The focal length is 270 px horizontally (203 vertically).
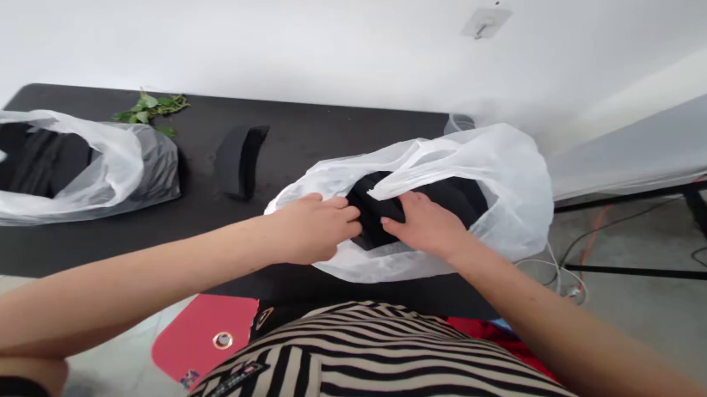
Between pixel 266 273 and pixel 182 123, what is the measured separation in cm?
50.6

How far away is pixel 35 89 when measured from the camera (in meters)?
0.552

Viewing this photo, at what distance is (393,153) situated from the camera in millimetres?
442

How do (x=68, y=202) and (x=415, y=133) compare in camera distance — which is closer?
(x=68, y=202)

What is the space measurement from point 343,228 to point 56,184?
53.9 centimetres

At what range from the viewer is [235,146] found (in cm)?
55.7

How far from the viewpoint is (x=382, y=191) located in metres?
0.398

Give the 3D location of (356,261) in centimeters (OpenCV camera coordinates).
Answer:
(0.2, 11.5, 40.3)

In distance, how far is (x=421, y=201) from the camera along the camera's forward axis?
1.332ft

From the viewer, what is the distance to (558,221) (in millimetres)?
1614

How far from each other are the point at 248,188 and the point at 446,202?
40.0cm

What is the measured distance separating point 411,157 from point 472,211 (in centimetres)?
15.4

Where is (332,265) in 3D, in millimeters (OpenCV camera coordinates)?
(-31, 122, 392)

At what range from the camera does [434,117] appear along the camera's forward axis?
2.237 feet

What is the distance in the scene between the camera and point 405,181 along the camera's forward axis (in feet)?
1.225

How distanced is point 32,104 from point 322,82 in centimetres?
74.0

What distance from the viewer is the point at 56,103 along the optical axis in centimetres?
56.0

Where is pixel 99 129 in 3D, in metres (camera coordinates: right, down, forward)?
(-0.419, -0.148, 0.384)

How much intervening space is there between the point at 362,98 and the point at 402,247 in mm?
460
